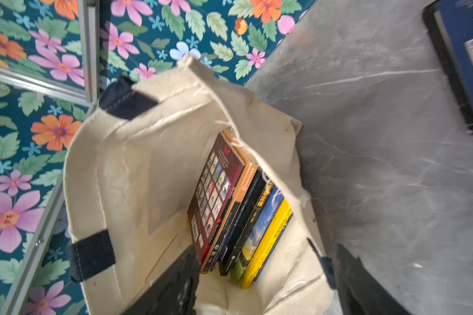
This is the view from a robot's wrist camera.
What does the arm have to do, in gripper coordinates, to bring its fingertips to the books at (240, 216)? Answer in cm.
Go 3.2 cm to the left, 12.5 cm down and 15.3 cm forward.

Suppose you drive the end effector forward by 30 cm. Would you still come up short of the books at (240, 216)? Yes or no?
No

